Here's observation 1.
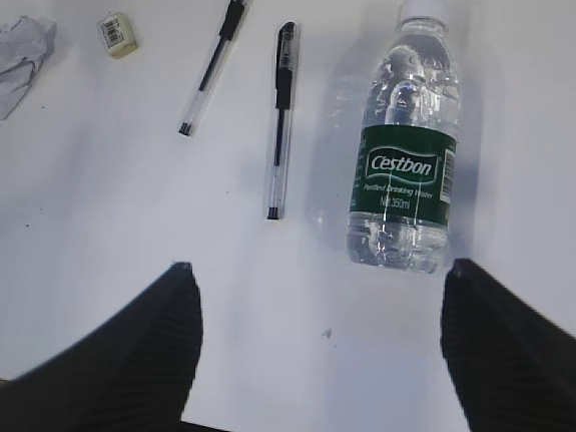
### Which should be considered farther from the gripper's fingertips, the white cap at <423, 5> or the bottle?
white cap

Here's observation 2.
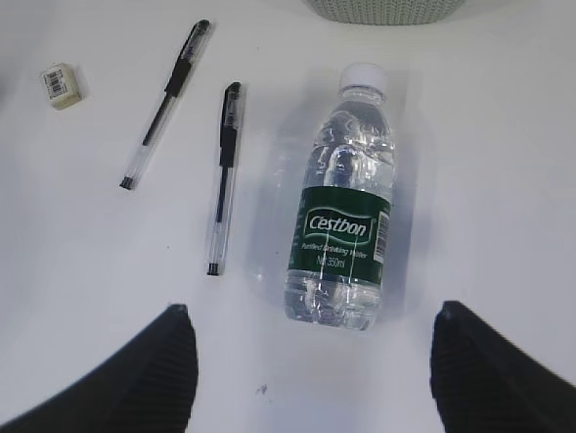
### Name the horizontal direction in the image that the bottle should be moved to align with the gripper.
left

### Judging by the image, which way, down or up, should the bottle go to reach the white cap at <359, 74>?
up

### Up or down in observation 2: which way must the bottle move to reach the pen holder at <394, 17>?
up

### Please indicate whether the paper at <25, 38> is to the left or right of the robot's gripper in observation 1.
left

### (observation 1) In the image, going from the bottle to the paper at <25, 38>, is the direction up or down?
up

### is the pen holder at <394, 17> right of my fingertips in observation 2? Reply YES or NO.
YES

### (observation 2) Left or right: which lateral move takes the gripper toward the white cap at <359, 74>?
right

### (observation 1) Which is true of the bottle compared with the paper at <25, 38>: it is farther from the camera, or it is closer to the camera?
closer

